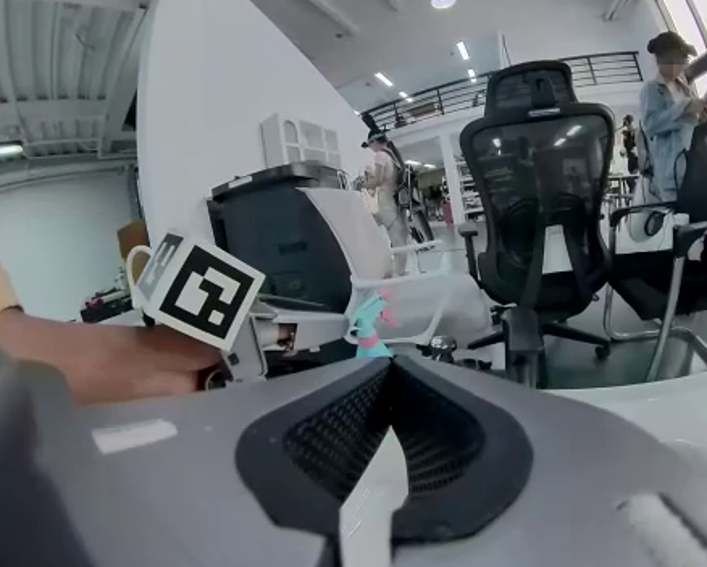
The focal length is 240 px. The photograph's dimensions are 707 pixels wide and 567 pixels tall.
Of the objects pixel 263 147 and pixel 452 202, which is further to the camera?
pixel 452 202

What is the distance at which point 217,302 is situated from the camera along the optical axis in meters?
0.172

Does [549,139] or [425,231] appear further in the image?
[425,231]

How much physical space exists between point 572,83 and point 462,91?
5.685m

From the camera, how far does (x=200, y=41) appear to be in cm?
140.0

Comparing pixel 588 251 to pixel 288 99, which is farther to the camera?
pixel 288 99

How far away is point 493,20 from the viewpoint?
2.733 m

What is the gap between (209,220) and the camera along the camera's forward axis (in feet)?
3.380

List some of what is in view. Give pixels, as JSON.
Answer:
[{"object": "bottle", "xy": [368, 319]}]

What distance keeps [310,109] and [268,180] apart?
2616 millimetres

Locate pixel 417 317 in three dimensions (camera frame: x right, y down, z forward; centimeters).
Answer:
(19.5, 10.9, 74.5)

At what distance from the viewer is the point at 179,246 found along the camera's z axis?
15.5cm

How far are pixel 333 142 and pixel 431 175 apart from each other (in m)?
3.213

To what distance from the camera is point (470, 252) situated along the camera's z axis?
974mm

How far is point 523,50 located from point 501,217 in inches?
230.50

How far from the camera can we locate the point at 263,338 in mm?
213

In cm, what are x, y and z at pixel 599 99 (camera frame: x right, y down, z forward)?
(450.7, -324.5, 226.8)

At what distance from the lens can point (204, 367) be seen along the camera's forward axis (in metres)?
0.191
